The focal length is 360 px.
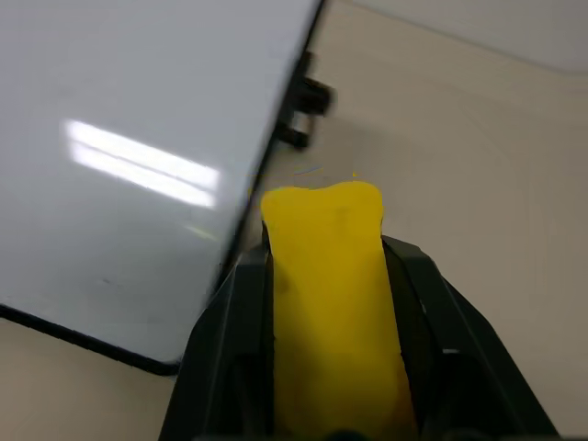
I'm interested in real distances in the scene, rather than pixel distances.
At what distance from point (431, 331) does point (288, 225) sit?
4.6 centimetres

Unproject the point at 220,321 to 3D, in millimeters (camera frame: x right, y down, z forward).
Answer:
(-13, 19, 68)

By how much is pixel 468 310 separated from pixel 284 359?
1.53 inches

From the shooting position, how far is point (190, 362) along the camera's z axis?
6.2 cm

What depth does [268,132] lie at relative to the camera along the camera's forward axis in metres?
0.132

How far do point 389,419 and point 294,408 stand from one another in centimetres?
1.9

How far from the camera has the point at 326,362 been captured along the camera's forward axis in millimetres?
78

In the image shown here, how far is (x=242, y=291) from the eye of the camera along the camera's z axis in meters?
0.073

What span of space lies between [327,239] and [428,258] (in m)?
0.026

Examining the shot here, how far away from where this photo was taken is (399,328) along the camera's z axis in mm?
80

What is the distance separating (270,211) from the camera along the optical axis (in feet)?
0.331

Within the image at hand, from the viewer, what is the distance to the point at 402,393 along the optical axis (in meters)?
0.074

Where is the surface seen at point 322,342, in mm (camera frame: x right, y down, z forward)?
(7, 27, 80)

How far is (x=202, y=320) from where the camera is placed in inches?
2.71

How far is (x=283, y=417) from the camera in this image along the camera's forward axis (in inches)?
2.83

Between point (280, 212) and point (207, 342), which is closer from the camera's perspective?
point (207, 342)

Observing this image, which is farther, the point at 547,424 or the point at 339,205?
the point at 339,205

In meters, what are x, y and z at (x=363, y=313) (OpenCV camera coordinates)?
(0.017, 0.022, 0.084)

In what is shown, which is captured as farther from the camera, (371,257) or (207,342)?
(371,257)
